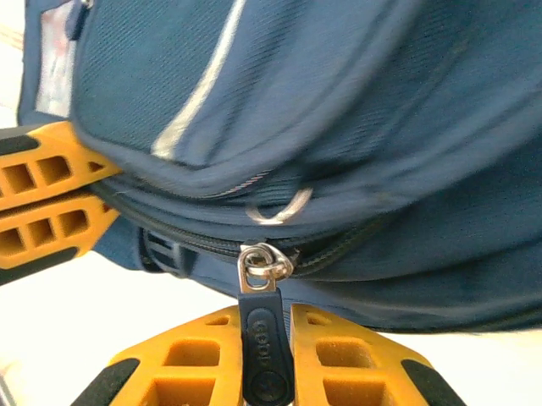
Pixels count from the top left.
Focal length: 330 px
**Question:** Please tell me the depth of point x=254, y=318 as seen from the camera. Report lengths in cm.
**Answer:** Point x=254, y=318 sits about 7 centimetres away.

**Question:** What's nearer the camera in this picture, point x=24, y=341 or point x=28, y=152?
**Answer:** Going with point x=28, y=152.

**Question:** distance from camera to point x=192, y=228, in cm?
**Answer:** Depth: 11 centimetres.

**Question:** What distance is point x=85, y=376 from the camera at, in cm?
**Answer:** Roughly 29 centimetres from the viewpoint.

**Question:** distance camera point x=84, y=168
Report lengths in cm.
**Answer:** Point x=84, y=168 sits about 13 centimetres away.

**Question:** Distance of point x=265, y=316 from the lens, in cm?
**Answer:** The depth is 7 centimetres.

